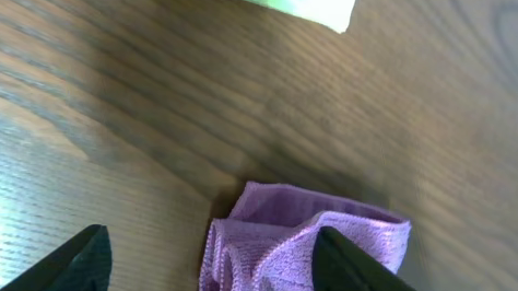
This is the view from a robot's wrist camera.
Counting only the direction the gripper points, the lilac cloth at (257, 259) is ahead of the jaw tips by 0.067m.
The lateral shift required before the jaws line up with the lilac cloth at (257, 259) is 0.027m to the right.
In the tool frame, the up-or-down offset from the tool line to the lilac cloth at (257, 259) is 0.080m down.
